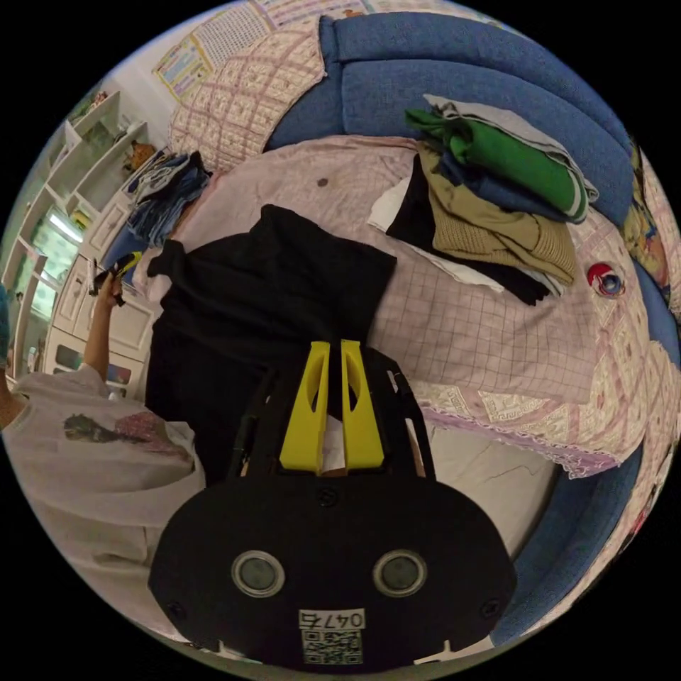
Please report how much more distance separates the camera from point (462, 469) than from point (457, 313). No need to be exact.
About 50 cm.
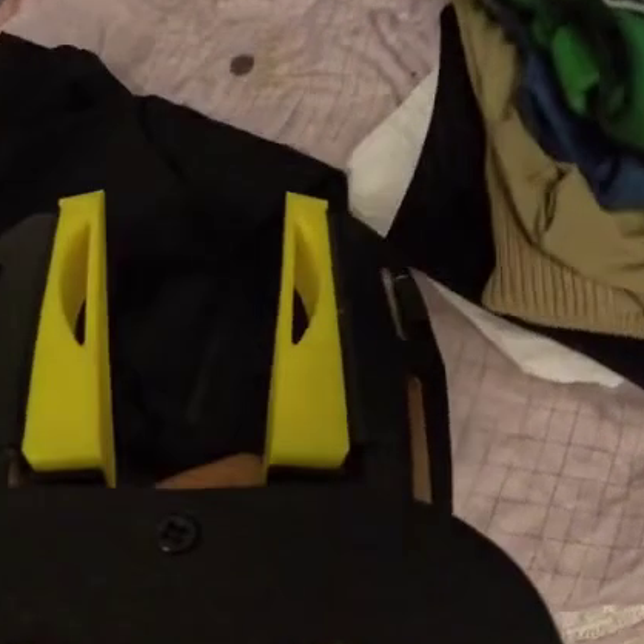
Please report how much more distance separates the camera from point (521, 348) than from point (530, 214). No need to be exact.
About 8 cm.
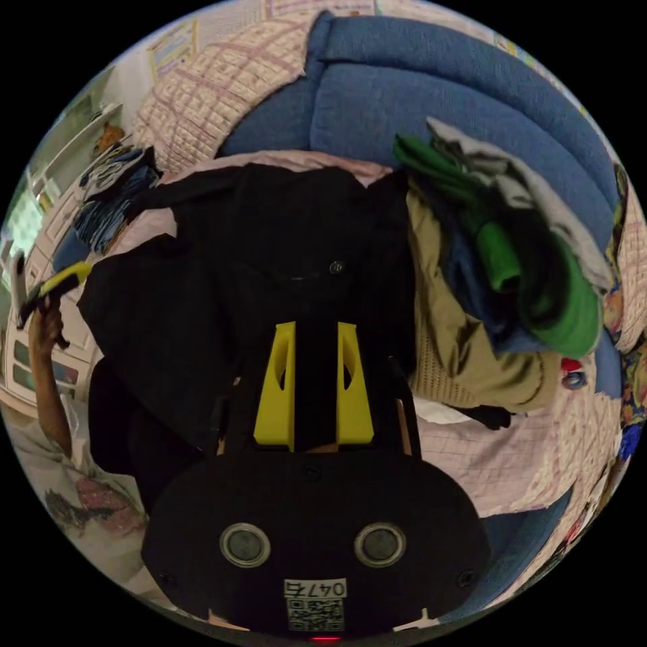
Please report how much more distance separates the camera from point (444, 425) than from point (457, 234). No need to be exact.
About 7 cm.
